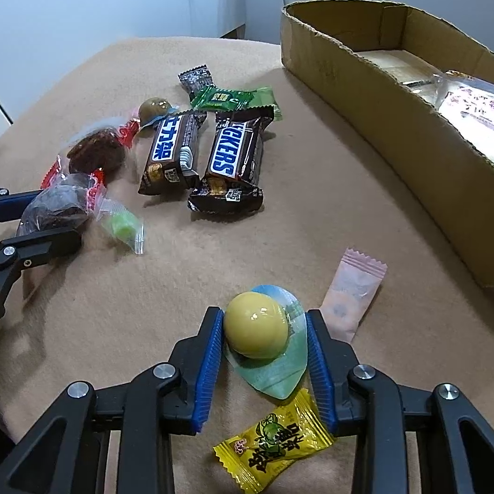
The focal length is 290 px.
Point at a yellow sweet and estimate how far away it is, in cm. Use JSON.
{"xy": [257, 329], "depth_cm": 10.9}
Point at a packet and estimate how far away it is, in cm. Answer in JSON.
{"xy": [293, 432], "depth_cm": 9.8}
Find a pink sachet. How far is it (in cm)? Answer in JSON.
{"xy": [358, 276], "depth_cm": 13.6}
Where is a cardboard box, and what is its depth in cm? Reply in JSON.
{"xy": [491, 223], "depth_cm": 10.1}
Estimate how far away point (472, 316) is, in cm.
12.1
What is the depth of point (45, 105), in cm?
27.0
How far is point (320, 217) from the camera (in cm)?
15.6
